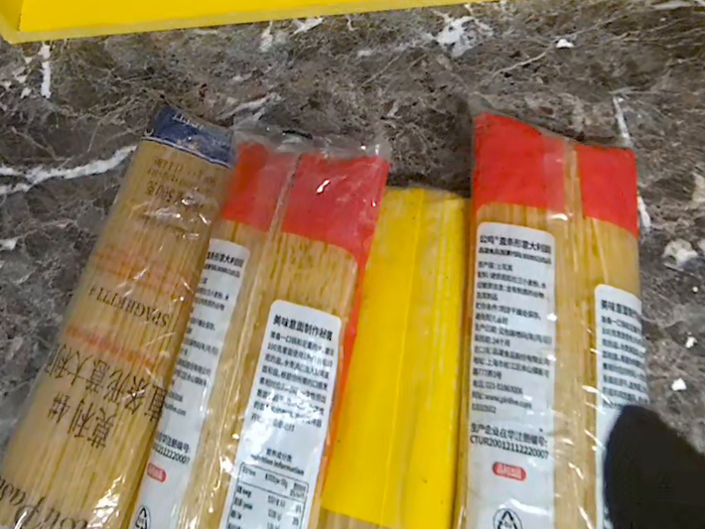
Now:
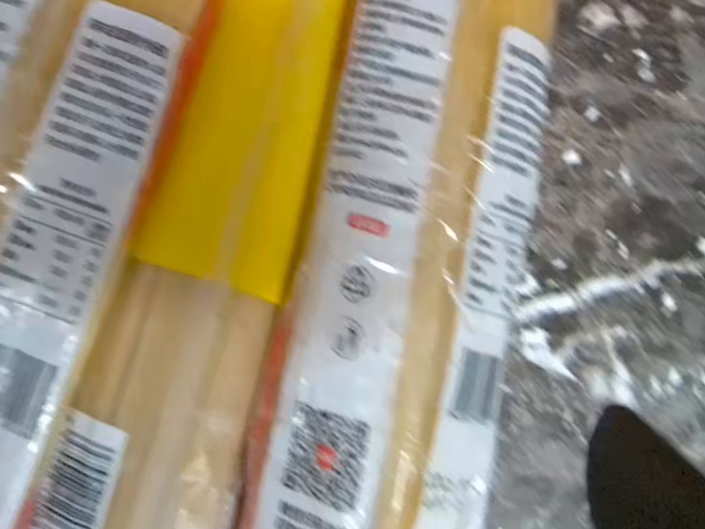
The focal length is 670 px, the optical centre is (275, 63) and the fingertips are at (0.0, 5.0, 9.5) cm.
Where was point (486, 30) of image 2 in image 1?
[581, 289]
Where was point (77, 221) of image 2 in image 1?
[282, 483]
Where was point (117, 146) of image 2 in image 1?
[305, 417]
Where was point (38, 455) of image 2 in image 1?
out of view
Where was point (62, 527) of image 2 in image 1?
out of view
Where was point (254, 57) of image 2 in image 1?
[396, 326]
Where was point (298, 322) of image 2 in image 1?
out of view
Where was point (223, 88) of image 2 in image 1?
[376, 356]
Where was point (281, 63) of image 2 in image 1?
[418, 329]
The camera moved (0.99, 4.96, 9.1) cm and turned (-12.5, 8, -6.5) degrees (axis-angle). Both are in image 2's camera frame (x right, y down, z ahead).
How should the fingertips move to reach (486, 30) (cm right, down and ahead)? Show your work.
In image 1: (581, 289)
Lens distortion: small, but non-square pixels can throw off triangulation
Estimated depth: about 23.9 cm
Right of the camera = (x - centre x) * depth / focal length = (486 - 275) * 23.9 / 670 = 7.5 cm
Down from the camera = (y - centre y) * depth / focal length = (30 - 63) * 23.9 / 670 = -1.2 cm
From the fingertips = (right, down, depth) - fingertips = (7.5, -1.2, 23.9) - (0.0, 5.0, 9.5) = (7.5, -6.2, 14.4) cm
Would closing now pinch that exact spot? no
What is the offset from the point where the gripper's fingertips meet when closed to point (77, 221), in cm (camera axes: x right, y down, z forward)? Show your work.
In image 1: (282, 483)
Lens distortion: small
Without the rotation = (282, 483) rotated by (12.5, -8, 6.5) degrees = (156, 298)
Shift in x = 156 - 77 = 79 px
Pixels from centre = 156 - 275 = -119 px
Depth = (focal length * move right - pixels from centre * move ahead) / shift = (670 * 0.99 - (-119) * 9.1) / 79 = (663.3 - (-1082.9)) / 79 = 1746.2 / 79 = 22.1 cm
Right of the camera: about -6.5 cm
Down from the camera: about 4.9 cm
From the fingertips = (right, down, depth) - fingertips = (-6.5, 4.9, 22.1) - (0.0, 5.0, 9.5) = (-6.5, -0.1, 12.6) cm
Would closing now pinch that exact spot? no
